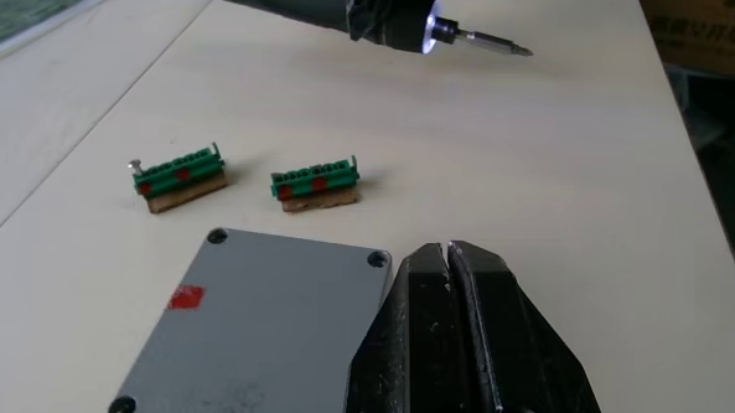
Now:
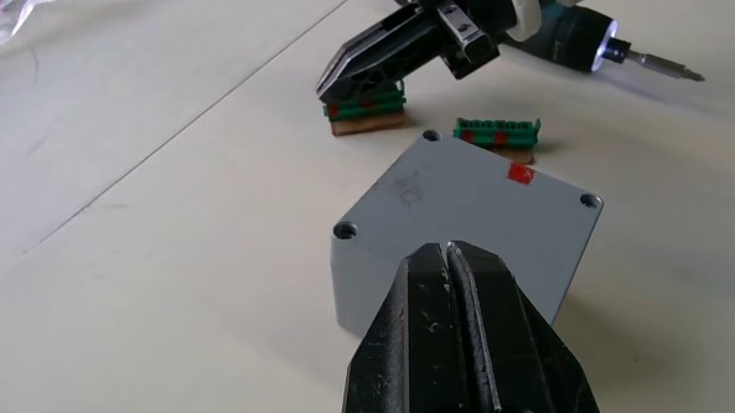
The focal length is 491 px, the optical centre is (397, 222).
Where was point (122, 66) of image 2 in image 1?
out of view
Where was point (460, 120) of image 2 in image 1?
[274, 176]
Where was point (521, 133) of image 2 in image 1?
[339, 173]
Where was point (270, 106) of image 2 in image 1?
[77, 201]
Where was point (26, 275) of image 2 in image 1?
out of view
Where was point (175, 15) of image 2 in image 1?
out of view
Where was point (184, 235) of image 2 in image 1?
out of view
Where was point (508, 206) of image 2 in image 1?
[294, 282]
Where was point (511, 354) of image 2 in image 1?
on the gripper
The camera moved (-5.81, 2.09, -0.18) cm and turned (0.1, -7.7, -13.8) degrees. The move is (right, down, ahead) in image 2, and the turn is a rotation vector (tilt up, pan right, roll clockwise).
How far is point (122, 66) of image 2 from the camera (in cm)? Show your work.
Same point in image 1: out of view, so can't triangulate
Depth ≈ 31.1 cm
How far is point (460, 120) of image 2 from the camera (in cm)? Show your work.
Same point in image 1: (274, 176)
Lens distortion: small
Corrected for the turn = (274, 176) rotated by (-0.1, 7.7, 13.8) degrees = (356, 158)
Disparity in x = 356 − 460 = -104 px
Pixels from centre = 356 − 397 = -41 px
Depth = (focal length × move right − pixels from centre × move ahead) / disparity = (491 × (-5.81) − (-41) × (-0.18)) / (-104) = (-2852.71 − 7.38) / (-104) = -2860.09 / (-104) = 27.5 cm
